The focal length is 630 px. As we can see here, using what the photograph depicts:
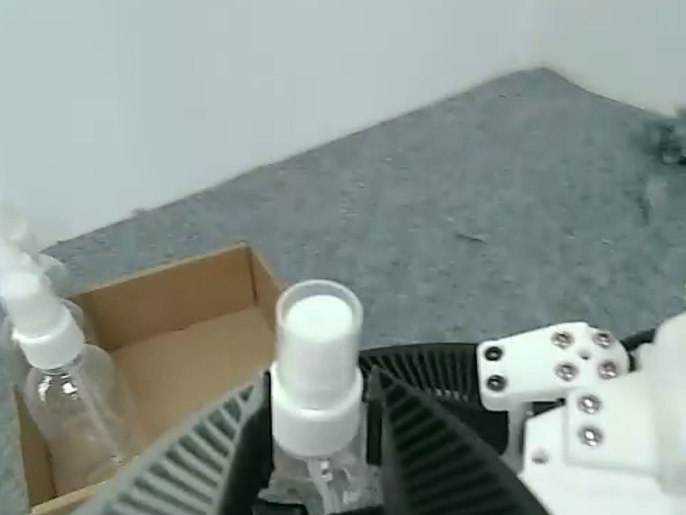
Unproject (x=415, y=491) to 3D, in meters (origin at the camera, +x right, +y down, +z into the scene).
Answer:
(0.011, 0.035, 0.093)

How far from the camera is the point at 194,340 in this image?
45.3 cm

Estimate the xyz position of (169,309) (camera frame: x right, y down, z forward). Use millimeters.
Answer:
(-123, 37, 446)

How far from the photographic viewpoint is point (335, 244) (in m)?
0.534

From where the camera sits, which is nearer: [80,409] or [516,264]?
[80,409]

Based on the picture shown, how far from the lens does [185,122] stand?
22.50 inches

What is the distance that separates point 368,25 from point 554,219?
262 mm

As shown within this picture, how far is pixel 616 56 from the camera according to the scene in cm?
69.8

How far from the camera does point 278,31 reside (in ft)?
1.890

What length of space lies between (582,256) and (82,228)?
431 mm

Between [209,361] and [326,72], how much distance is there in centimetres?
32.6

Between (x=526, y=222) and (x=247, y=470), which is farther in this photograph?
(x=526, y=222)

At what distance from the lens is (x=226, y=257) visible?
43.8 centimetres

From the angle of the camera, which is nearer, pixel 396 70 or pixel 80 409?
pixel 80 409

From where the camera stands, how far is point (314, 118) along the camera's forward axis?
650mm

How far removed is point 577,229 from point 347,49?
0.279 m

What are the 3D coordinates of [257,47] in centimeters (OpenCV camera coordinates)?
(-7.7, -18.8, 57.5)

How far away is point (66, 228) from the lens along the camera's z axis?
563mm

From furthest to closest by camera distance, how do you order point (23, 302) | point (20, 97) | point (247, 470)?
1. point (20, 97)
2. point (23, 302)
3. point (247, 470)

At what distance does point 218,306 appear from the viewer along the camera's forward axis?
0.462m

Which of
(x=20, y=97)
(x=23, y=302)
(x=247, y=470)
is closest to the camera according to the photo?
(x=247, y=470)

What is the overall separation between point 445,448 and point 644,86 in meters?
0.696

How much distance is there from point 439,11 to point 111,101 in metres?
0.345
